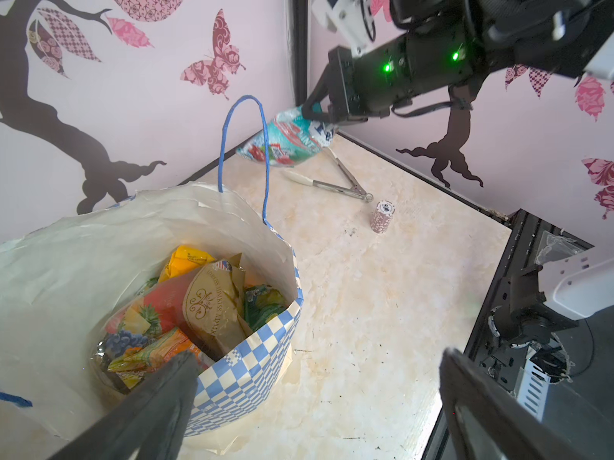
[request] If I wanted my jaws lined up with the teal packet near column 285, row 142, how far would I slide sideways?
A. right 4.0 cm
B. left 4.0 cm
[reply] B
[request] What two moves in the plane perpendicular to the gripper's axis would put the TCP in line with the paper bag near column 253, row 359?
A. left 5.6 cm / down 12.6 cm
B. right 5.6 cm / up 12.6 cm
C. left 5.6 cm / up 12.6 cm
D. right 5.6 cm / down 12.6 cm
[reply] A
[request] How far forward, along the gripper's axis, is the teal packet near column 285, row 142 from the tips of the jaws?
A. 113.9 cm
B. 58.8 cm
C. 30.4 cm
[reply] C
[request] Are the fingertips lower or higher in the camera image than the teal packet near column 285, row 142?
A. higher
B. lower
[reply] B
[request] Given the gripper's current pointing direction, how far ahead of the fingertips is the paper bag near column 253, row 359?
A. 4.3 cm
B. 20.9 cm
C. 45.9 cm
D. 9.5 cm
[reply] D
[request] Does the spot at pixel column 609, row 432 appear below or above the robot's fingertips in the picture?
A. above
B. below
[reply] B
